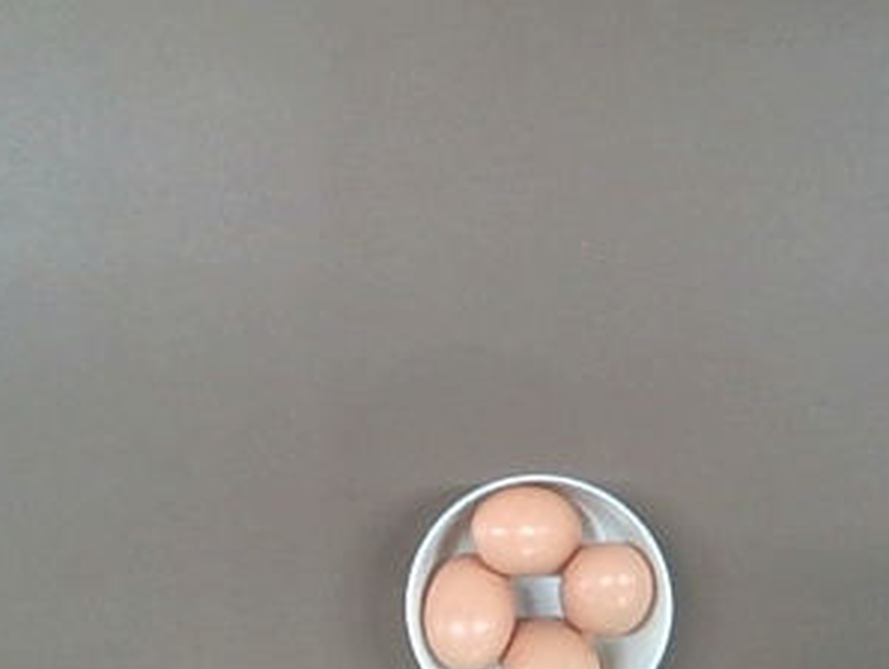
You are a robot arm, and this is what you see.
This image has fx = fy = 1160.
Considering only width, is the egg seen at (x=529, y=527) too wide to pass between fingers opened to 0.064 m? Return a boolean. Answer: False
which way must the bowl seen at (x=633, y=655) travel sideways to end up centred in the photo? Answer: Left.
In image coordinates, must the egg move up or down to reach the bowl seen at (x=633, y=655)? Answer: Down.
